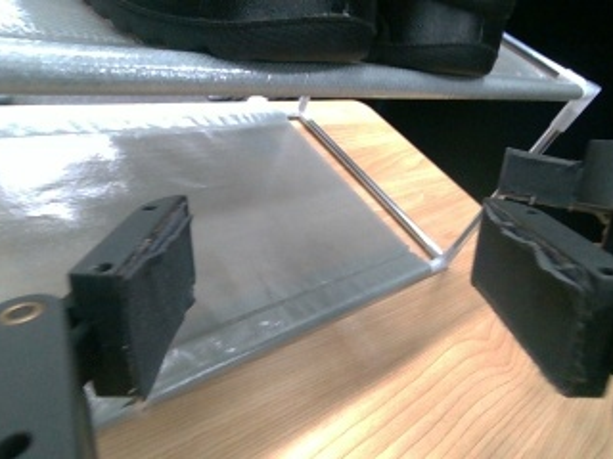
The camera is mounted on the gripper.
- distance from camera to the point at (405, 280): 37.4 cm
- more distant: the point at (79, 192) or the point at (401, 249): the point at (401, 249)
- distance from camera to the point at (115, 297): 7.1 cm
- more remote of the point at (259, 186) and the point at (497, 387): the point at (259, 186)
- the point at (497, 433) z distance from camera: 29.8 cm
